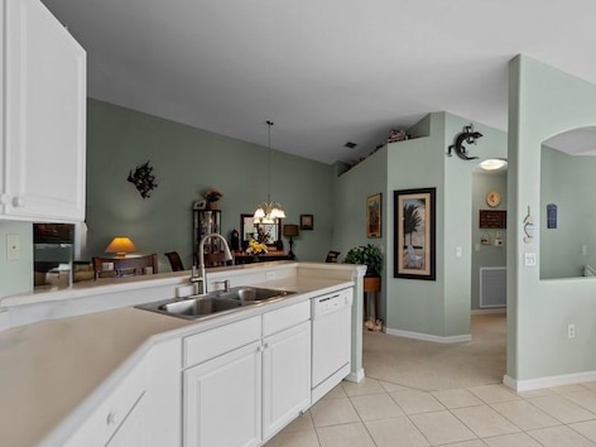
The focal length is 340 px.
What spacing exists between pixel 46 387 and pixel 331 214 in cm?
675

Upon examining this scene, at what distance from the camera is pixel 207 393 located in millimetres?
1562

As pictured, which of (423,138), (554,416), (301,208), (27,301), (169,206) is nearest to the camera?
(27,301)

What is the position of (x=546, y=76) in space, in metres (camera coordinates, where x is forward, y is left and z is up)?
(2.87, -2.18, 1.28)

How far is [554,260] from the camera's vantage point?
4773 millimetres

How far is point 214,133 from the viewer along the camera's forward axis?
6.12 m

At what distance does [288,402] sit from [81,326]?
4.01ft

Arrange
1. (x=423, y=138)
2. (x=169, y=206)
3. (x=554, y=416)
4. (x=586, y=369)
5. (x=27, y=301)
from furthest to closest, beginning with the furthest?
(x=169, y=206), (x=423, y=138), (x=586, y=369), (x=554, y=416), (x=27, y=301)

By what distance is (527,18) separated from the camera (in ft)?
7.65

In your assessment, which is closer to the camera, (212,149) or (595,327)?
(595,327)

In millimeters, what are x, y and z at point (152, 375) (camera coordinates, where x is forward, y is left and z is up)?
(1321, 547, -582)

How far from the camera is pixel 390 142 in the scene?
460cm

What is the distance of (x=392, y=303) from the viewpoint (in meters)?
4.43

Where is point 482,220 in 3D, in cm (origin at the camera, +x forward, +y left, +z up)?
(545, -311, 5)

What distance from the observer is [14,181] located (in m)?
1.14

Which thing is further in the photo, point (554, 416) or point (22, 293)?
point (554, 416)

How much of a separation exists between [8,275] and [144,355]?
72 cm

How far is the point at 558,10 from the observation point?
222cm

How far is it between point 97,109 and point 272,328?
452 cm

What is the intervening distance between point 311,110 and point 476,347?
3.61 m

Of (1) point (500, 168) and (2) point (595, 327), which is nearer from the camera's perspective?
(2) point (595, 327)

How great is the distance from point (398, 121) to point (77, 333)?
4.41 meters

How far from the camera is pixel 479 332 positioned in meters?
4.40
